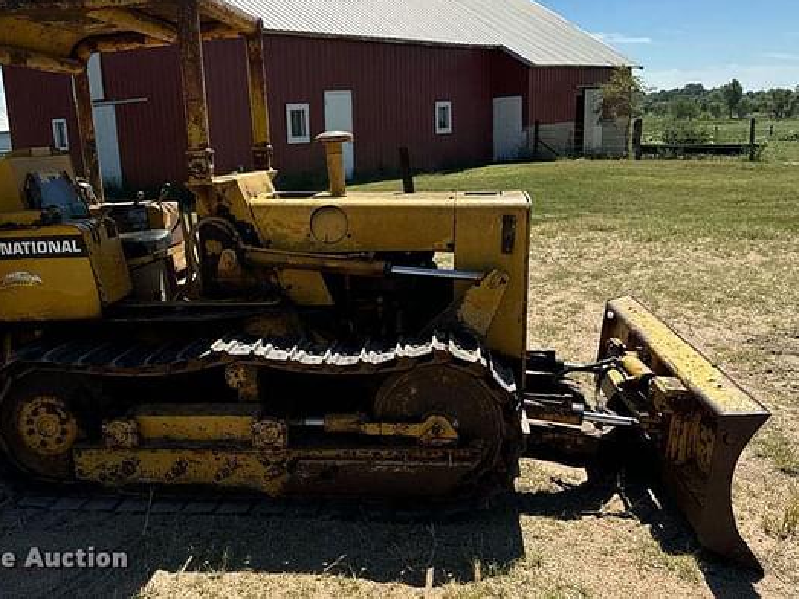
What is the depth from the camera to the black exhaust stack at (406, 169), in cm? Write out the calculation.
Edge pixels: (404, 145), (409, 193)
Real span across the view ≈ 33.0 cm
Span in pixels = √((409 − 404)² + (193 − 145)²) = 48 px
Focal length ≈ 790 px
Distance = focal length × real span / span in pixels = 790 × 33.0 / 48 = 543.1 cm
